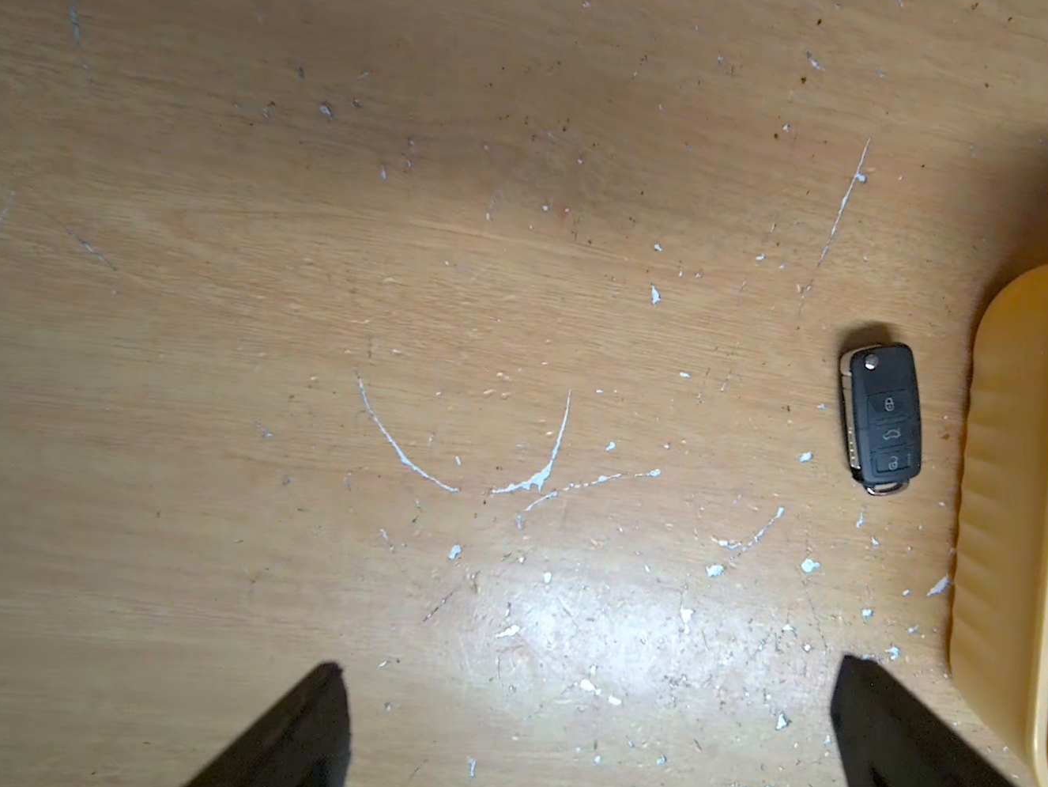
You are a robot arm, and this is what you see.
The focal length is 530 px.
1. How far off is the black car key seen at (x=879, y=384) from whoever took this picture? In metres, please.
0.251 metres from the camera.
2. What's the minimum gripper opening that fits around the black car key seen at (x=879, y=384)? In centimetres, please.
3.4 centimetres or so.
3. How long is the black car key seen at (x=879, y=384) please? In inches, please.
Around 2.7 inches long.
